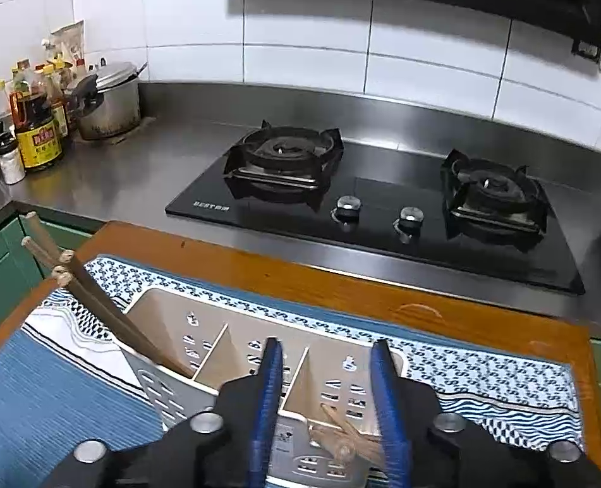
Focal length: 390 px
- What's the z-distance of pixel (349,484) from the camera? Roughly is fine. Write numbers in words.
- two hundred sixty-five millimetres
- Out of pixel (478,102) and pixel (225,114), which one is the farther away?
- pixel (225,114)
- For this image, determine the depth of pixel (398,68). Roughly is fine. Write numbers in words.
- eight hundred fifty-six millimetres
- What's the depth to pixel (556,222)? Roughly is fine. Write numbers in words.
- six hundred seventy-eight millimetres
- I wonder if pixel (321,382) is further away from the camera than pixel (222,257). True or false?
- false
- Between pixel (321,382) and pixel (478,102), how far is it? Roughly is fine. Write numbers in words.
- eight hundred thirty-three millimetres
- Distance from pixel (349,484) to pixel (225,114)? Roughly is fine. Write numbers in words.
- nine hundred eighty millimetres
